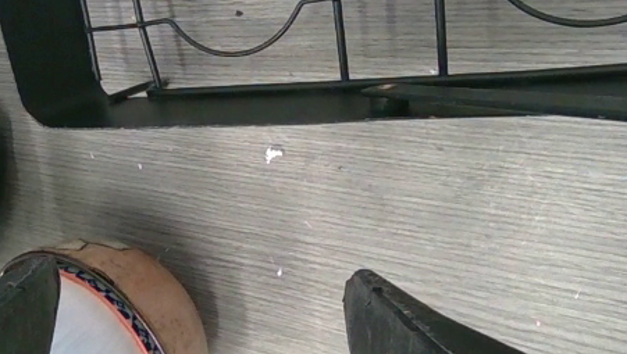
Operator: Say the depth of the spot at pixel column 134, row 32.
Robot: Roughly 0.292 m
Operator: Which is the more distant of the spot at pixel column 576, row 170 and the spot at pixel column 234, row 279?
Robot: The spot at pixel column 234, row 279
Operator: Let me know whether the spot at pixel column 103, row 182 is farther from the camera than 0.16 m.
Robot: Yep
